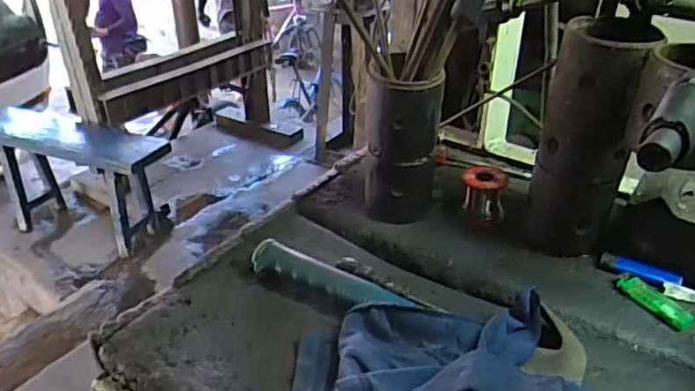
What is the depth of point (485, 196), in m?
0.662
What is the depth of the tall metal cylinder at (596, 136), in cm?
60.1
